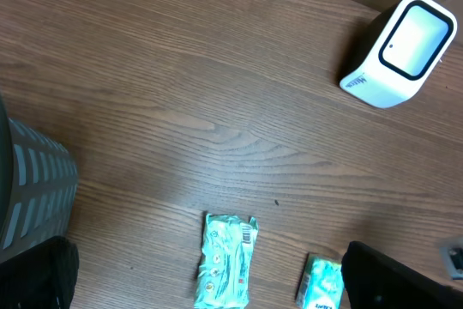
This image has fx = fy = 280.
Q1. Where does the scanner at (399,47) sit relative to the end effector, in its frame, along all three axes? In inches, please.
A1. Head 9.9 inches to the right, 1.6 inches up and 12.4 inches forward.

